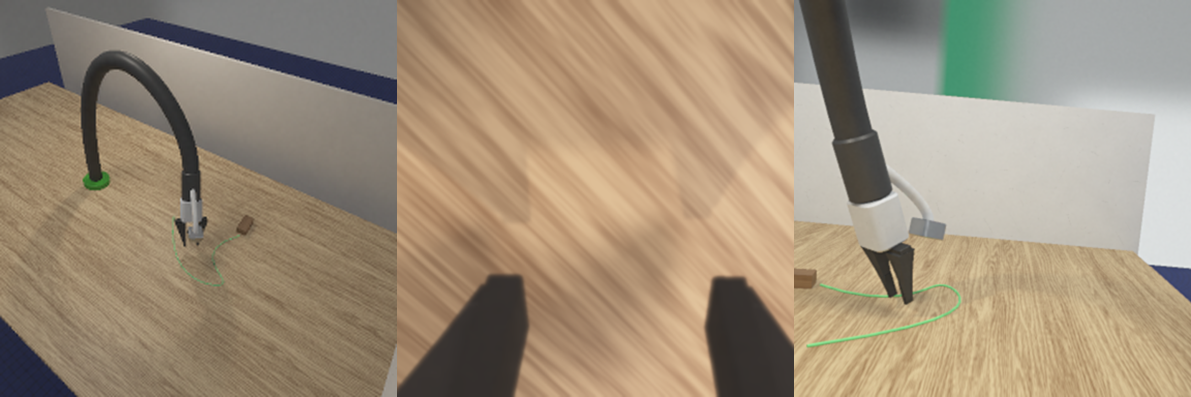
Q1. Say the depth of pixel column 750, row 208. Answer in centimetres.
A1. about 9.6 centimetres

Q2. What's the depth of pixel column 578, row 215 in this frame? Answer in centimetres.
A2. about 9.7 centimetres

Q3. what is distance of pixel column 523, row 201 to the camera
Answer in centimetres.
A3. about 9.6 centimetres

